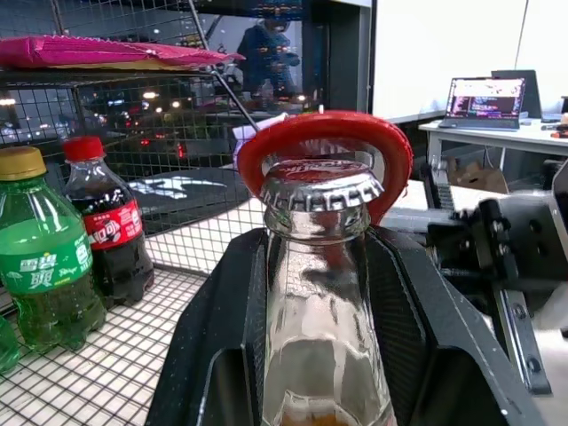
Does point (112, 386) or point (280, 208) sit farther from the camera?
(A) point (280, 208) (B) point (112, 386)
B

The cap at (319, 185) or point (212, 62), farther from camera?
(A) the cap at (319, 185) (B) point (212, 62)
B

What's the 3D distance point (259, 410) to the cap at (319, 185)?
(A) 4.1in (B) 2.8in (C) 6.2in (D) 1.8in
D

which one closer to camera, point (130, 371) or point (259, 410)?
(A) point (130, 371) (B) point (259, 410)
B

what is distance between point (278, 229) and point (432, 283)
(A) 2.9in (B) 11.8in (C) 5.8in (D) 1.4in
D

